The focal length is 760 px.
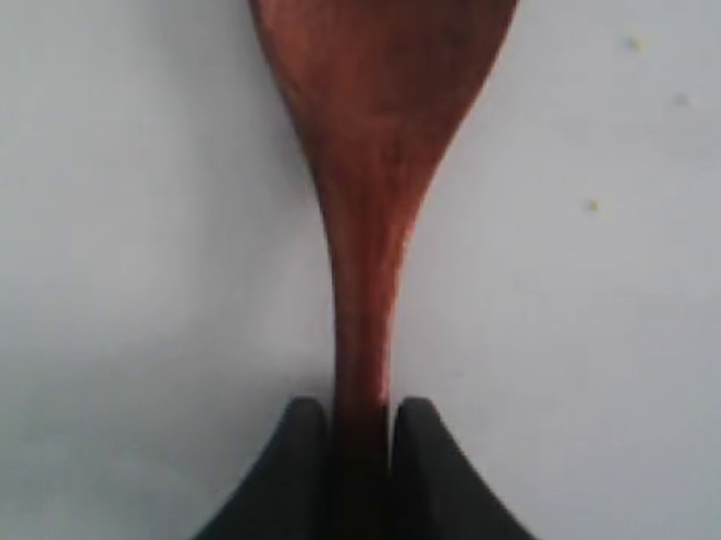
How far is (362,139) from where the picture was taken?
10.8cm

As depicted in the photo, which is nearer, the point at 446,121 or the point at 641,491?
the point at 446,121

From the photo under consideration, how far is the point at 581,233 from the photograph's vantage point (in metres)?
0.131

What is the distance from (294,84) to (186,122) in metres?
0.024

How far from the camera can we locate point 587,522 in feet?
0.449

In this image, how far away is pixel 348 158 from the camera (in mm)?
108

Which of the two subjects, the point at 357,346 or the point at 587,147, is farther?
the point at 587,147

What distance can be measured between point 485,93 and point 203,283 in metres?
0.057

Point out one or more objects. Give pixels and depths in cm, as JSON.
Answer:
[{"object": "spoon bowl", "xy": [389, 33], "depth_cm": 10.9}]

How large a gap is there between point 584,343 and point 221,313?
6.3 cm

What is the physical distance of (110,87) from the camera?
0.122 m

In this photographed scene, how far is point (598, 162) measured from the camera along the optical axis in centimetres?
13.0

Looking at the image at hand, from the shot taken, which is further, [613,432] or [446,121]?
[613,432]

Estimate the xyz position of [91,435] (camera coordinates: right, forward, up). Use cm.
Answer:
(-4.5, 12.8, -2.8)

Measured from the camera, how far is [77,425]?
0.420 feet

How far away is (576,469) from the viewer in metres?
0.136

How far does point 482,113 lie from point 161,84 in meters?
0.053

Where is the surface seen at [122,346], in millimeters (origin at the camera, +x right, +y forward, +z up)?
(-40, 127, -13)
